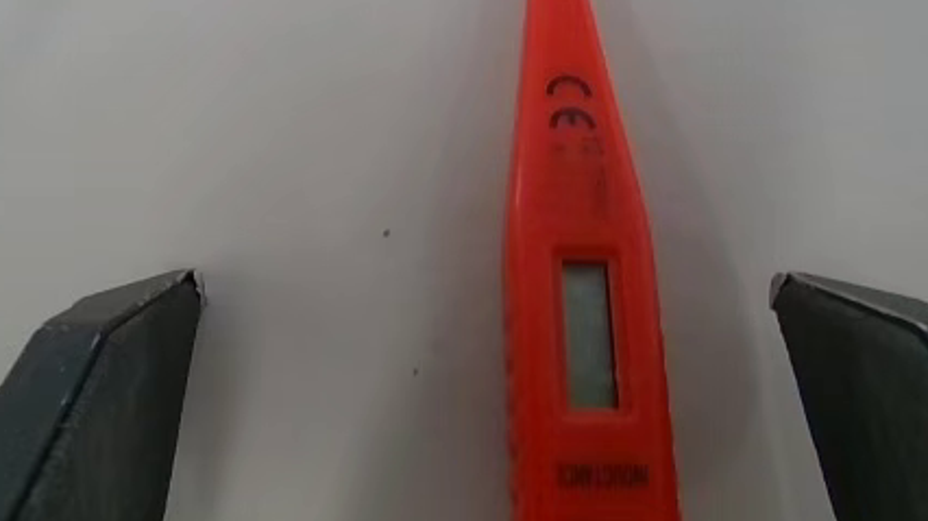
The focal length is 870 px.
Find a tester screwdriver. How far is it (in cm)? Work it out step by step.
Position in the image: (580, 323)
Edges: (506, 294), (656, 289)
Span in the image = sqrt((656 - 506)^2 + (294 - 289)^2) = 150 px
True span: about 1.6 cm
Distance from the camera = focal length * true span / span in the image = 870 * 1.6 / 150 = 9.3 cm
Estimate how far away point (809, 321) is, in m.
0.089
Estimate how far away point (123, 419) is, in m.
0.075
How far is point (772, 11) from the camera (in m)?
0.117
